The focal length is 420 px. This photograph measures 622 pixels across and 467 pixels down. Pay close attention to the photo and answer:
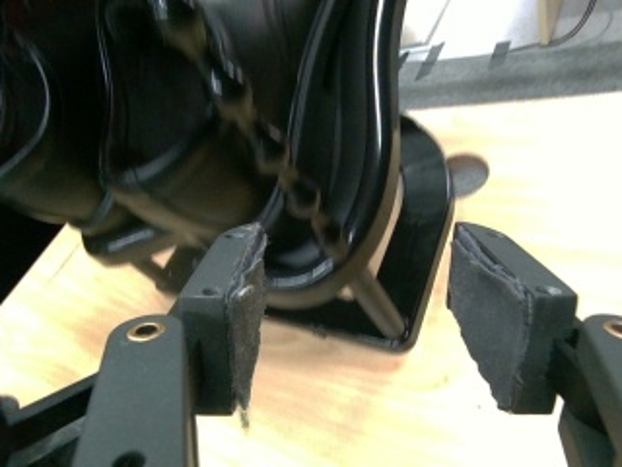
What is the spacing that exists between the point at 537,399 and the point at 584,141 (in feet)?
0.98

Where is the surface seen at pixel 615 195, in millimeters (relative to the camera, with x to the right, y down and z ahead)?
(200, -25, 270)

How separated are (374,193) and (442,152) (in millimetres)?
169

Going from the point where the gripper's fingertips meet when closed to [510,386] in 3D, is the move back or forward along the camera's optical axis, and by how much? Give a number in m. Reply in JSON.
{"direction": "back", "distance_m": 0.036}

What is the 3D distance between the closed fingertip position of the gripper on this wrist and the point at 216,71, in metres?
0.08

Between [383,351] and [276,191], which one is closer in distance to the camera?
[276,191]

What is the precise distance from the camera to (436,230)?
0.31m

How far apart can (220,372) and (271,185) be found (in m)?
0.14

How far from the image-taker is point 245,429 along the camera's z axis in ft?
0.96

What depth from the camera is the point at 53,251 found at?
0.60 m

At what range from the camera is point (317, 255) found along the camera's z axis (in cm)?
21.8

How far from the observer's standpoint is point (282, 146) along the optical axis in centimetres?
16.3

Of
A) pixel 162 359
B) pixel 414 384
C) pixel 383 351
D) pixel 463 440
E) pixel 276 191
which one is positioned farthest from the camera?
pixel 383 351

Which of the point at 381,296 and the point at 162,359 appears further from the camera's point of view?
the point at 381,296

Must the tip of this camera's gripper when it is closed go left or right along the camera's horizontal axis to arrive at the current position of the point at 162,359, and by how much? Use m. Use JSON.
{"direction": "left", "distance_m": 0.034}

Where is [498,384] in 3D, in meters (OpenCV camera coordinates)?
(0.036, 0.029, 0.081)

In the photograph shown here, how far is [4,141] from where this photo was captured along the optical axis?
0.29m

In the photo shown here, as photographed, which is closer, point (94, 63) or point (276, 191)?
point (276, 191)

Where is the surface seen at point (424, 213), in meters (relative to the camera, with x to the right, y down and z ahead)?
(0.087, -0.016, 0.322)

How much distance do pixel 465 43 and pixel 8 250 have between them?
161.1 cm

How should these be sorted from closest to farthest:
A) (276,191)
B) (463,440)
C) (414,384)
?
(276,191)
(463,440)
(414,384)

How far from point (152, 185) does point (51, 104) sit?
133 mm

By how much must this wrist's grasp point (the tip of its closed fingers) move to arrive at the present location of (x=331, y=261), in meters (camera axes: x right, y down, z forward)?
(-0.002, 0.008, 0.098)

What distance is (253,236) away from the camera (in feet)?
0.32

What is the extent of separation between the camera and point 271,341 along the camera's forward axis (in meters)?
0.33

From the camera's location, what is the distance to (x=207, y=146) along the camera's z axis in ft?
0.56

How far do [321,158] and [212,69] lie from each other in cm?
9.1
